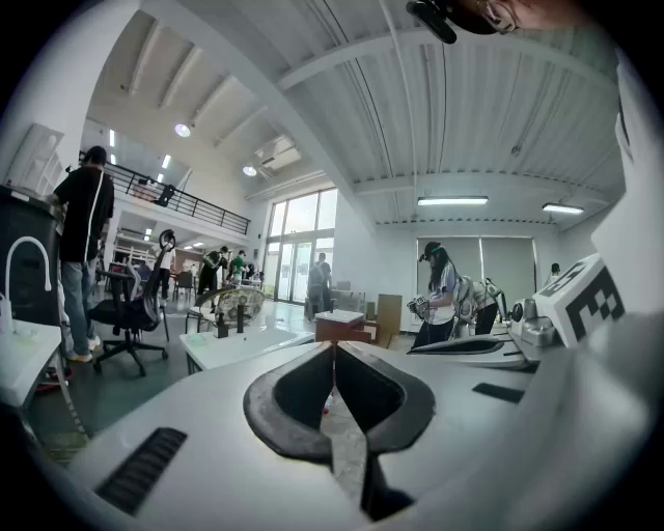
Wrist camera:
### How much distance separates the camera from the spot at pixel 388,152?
Approximately 1789 millimetres.

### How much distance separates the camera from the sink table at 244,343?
Approximately 716 millimetres.

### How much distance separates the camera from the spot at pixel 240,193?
Approximately 5714 millimetres.

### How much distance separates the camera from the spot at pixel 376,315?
Approximately 3942 millimetres.

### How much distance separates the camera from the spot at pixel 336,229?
Approximately 4712 millimetres.

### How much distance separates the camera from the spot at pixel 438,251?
Approximately 1496 millimetres.

